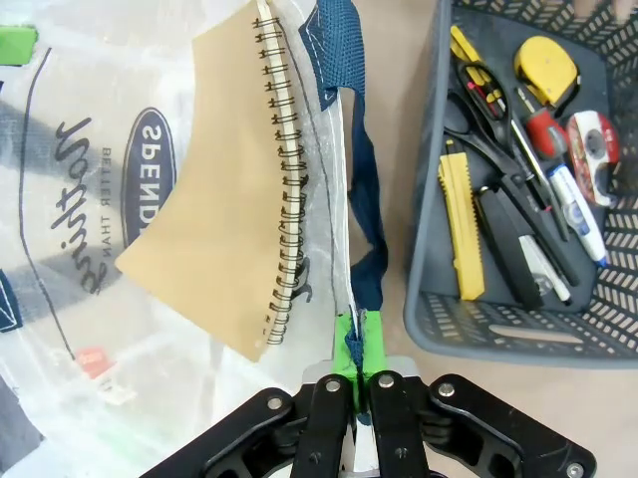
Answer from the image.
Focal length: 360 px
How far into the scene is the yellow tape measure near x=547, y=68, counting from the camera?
291 mm
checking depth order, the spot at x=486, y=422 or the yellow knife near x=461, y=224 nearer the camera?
the spot at x=486, y=422
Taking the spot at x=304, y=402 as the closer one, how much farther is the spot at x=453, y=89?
209 mm
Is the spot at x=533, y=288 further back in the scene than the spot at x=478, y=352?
yes
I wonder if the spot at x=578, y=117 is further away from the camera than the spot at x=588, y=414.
no
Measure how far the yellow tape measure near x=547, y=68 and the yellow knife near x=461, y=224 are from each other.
199 mm
